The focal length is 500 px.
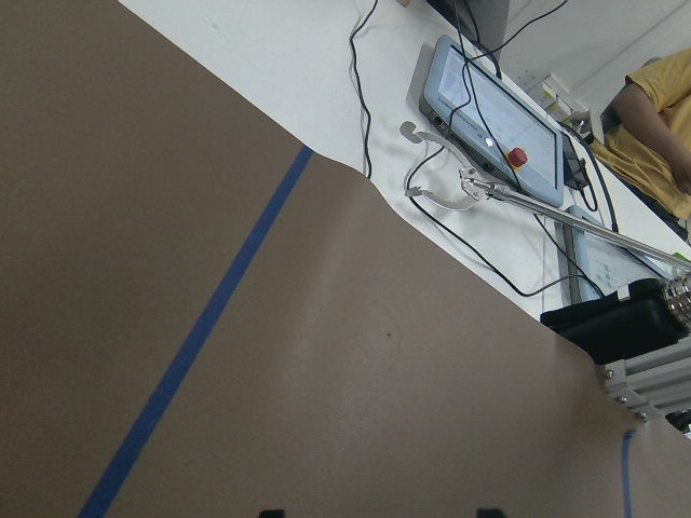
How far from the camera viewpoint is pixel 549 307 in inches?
27.76

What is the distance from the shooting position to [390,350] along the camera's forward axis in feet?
1.196

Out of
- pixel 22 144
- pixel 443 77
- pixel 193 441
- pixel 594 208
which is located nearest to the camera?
pixel 193 441

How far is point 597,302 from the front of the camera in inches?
20.19

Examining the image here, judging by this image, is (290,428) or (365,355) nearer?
(290,428)

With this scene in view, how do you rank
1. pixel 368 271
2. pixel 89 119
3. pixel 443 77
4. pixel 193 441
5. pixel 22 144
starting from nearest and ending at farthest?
pixel 193 441 < pixel 22 144 < pixel 89 119 < pixel 368 271 < pixel 443 77

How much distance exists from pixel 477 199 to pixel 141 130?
0.449 m

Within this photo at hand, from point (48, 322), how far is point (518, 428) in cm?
34.1

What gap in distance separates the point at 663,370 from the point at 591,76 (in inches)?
82.01

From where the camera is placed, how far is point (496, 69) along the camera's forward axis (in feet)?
3.071

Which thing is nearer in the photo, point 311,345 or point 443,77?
point 311,345

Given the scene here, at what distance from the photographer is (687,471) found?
1.695 feet

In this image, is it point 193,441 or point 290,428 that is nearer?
point 193,441

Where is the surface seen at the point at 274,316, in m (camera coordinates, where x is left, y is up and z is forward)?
(0.046, -0.035, 0.322)

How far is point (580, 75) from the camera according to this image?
2168 millimetres

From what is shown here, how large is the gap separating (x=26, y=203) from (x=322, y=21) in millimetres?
564

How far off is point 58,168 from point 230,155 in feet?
0.372

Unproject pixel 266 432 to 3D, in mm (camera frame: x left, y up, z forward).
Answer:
(45, -97, 285)

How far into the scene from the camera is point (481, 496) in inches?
13.79

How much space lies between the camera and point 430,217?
64.6 centimetres

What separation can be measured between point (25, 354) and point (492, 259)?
1.869 ft

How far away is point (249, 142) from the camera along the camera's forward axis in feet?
1.245

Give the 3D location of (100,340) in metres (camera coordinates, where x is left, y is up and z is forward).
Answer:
(0.126, -0.040, 0.258)
